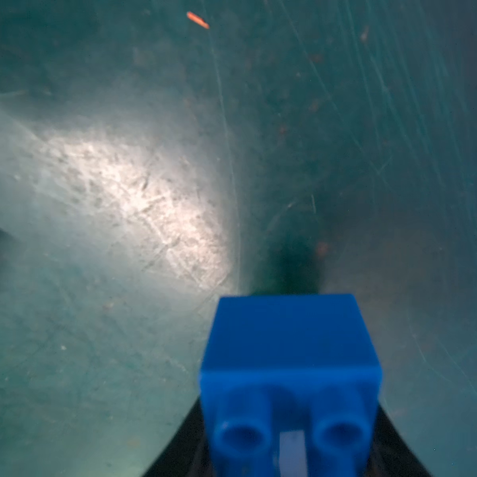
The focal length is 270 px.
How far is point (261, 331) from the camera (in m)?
0.069
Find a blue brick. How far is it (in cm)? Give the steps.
Pixel: (290, 342)
Endpoints: (199, 385), (381, 385)
Apparent size = 381 - 199 = 182 px
Actual size ≈ 4.1 cm
Depth = focal length * actual size / apparent size = 270 * 4.1 / 182 = 6.1 cm
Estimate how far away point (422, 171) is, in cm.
9.3
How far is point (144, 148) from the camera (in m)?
0.087
